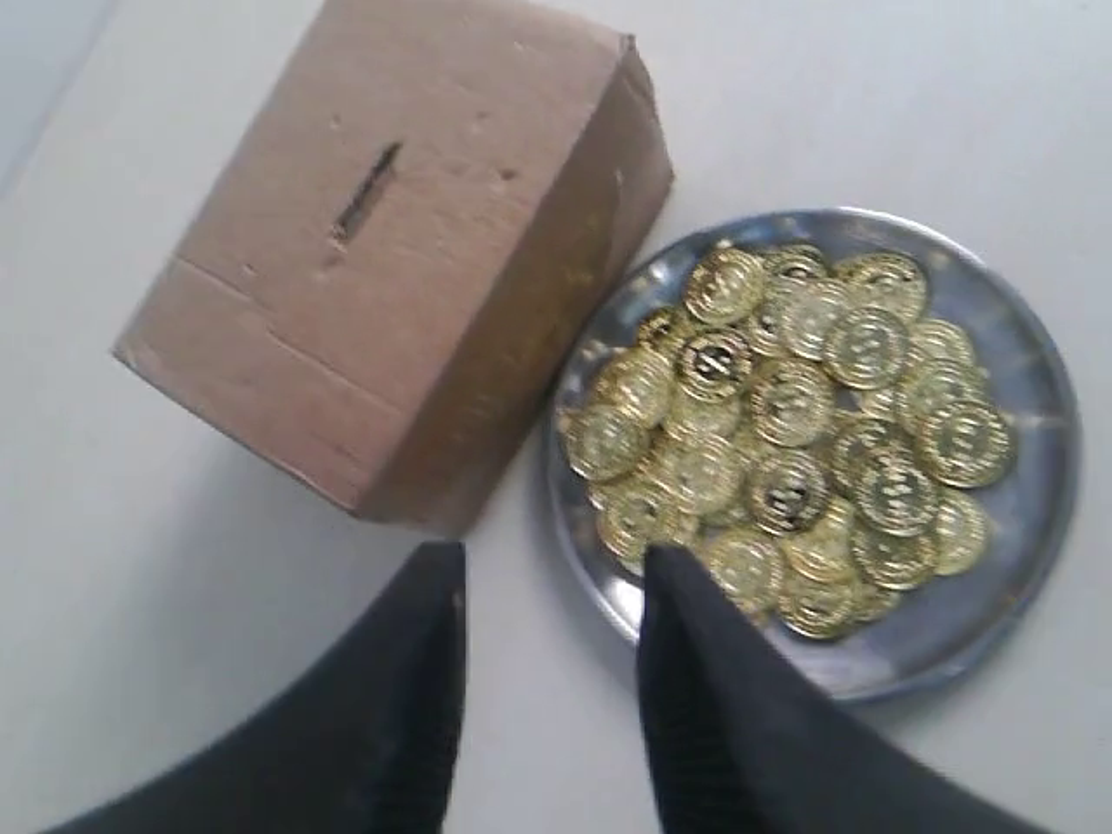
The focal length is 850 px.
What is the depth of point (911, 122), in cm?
36.9
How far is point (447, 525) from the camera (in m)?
0.360
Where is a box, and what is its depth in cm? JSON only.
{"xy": [400, 245], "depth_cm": 30.9}
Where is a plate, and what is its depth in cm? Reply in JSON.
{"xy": [1025, 522], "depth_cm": 32.1}
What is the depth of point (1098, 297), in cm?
33.4
